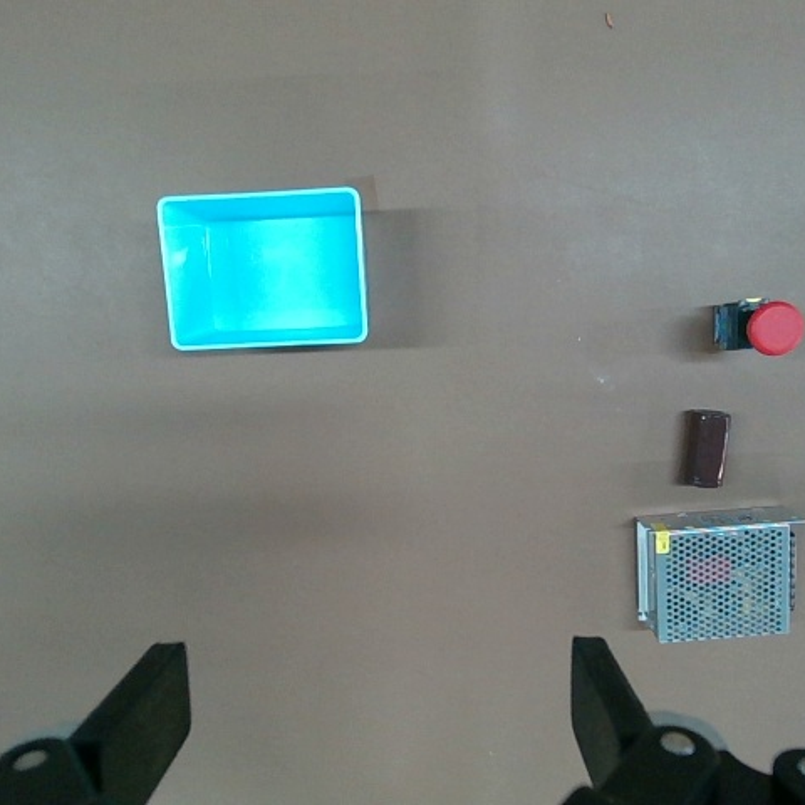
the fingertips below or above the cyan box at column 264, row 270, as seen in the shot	below
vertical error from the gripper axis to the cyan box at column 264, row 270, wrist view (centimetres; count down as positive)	-14.3
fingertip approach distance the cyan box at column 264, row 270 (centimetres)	38.2
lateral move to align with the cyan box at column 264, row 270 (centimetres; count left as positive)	+12.2
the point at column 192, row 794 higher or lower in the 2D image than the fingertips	lower
